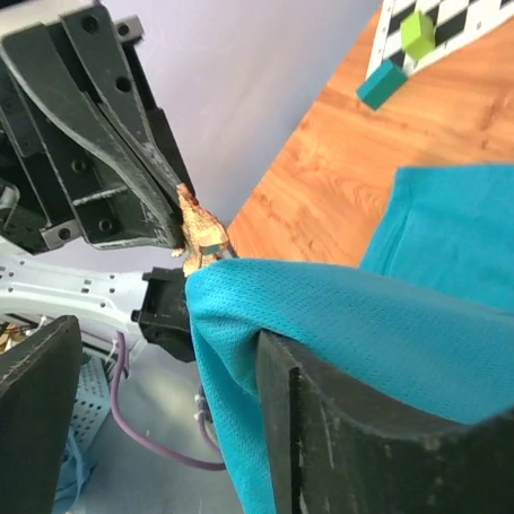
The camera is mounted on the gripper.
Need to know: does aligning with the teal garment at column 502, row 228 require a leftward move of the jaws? Nope
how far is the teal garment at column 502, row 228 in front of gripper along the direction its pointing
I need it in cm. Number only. 17.7
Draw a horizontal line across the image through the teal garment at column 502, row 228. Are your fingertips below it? Yep
